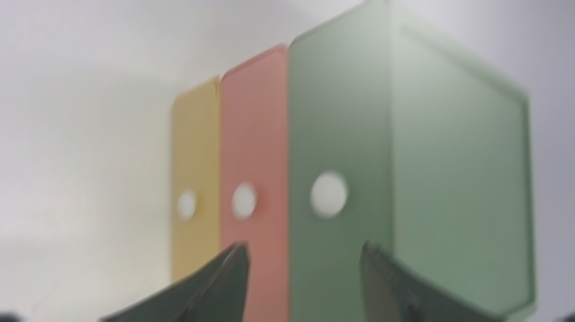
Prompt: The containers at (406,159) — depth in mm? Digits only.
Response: 187

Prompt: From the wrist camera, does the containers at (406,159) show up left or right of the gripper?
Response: right

